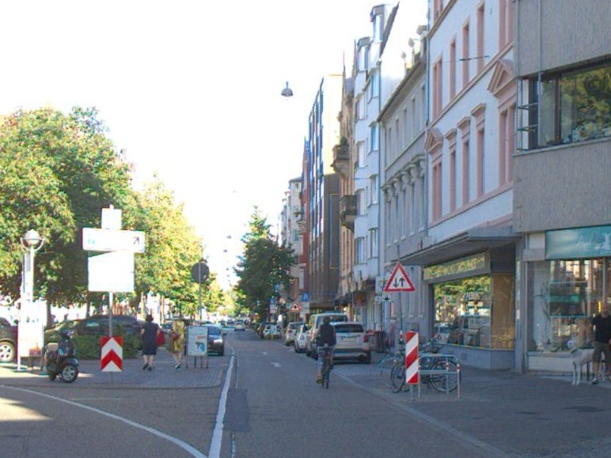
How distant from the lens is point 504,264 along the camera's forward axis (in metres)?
38.8

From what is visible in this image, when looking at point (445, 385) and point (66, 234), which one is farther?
point (66, 234)

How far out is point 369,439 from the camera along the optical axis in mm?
16217

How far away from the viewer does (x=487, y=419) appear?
19.4 metres

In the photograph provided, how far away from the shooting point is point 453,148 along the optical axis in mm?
46682

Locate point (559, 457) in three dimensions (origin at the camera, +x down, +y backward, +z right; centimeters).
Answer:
(242, -1402, 282)

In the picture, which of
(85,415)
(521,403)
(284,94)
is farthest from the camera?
(284,94)

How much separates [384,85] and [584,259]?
35571mm

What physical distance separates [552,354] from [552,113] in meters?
6.23

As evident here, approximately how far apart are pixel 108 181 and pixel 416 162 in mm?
14779

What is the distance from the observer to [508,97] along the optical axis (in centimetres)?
3682

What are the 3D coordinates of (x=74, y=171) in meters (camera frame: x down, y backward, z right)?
(-2.29, -53.93, -9.62)

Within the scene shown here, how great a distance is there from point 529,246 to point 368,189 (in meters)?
40.8

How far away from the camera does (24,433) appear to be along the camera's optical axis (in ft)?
54.8

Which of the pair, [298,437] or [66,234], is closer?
[298,437]

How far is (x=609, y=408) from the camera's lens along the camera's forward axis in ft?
66.3

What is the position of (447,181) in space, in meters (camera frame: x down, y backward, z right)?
(-1.67, -47.50, 5.29)

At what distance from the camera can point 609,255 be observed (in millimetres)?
33768

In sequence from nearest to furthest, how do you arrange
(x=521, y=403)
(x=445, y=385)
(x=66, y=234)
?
(x=521, y=403) → (x=445, y=385) → (x=66, y=234)

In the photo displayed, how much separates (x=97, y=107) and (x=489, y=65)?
27.3 meters

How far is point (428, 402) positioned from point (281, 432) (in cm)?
741

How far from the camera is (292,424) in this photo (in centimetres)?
1863
